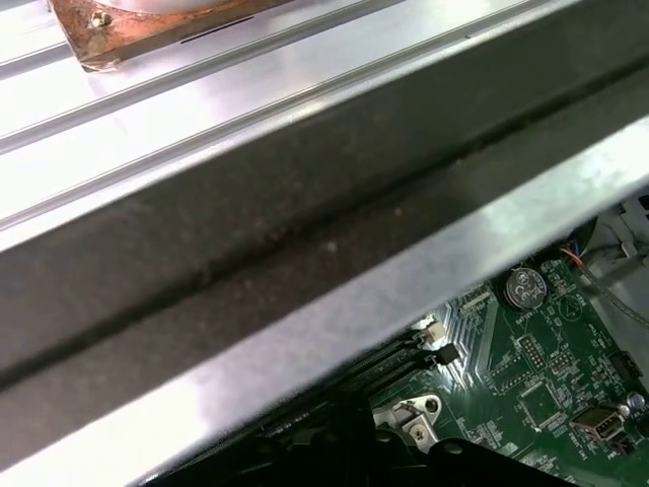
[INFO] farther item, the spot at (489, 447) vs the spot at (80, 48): spot at (80, 48)
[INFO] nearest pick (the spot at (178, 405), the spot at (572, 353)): spot at (178, 405)
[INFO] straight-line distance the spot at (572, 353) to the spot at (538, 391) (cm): 2.5
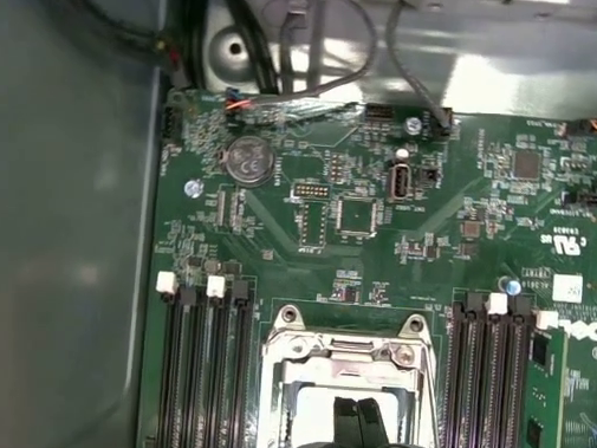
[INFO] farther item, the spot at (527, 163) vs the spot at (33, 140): spot at (527, 163)
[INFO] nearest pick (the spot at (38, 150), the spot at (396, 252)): spot at (38, 150)
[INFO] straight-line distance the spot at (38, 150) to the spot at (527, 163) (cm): 18.7
